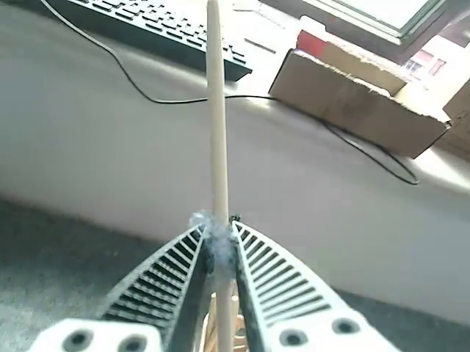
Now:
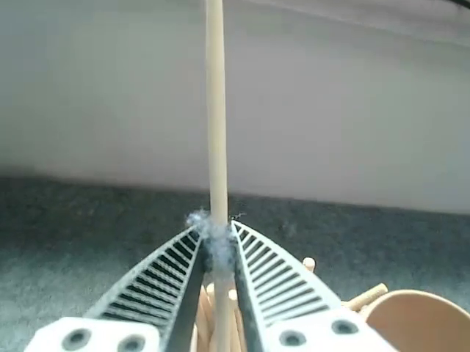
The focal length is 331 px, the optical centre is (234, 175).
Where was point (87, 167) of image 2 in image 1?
[120, 218]
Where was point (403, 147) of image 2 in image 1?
[357, 243]
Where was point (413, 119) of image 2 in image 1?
[363, 223]
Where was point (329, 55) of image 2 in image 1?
[309, 172]
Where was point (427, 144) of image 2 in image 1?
[374, 243]
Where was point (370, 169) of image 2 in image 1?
[332, 256]
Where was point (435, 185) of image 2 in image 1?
[381, 278]
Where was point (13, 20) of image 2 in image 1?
[114, 116]
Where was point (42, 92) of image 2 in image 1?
[112, 160]
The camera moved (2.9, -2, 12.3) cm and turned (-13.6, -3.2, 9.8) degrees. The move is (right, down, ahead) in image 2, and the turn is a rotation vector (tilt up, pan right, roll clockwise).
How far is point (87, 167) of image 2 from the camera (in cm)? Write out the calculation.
In image 1: (120, 218)
Lens distortion: small
With the camera's turn undone = (120, 218) rotated by (13.6, 3.2, -9.8) degrees = (143, 156)
Shift in x = 143 - 87 = 56 px
Pixels from centre = 143 - 234 = -91 px
Depth = (focal length * move right - pixels from centre * move ahead) / shift = (331 * 2.9 - (-91) * 12.3) / 56 = (959.9 - (-1119.3)) / 56 = 2079.2 / 56 = 37.1 cm
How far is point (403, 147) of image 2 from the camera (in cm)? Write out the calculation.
In image 1: (357, 243)
Lens distortion: small
With the camera's turn undone = (357, 243) rotated by (13.6, 3.2, -9.8) degrees = (380, 141)
Shift in x = 380 - 403 = -23 px
Pixels from centre = 380 - 234 = 146 px
Depth = (focal length * move right - pixels from centre * move ahead) / shift = (331 * 2.9 - 146 * 12.3) / (-23) = (959.9 - 1795.8) / (-23) = -835.9 / (-23) = 36.3 cm
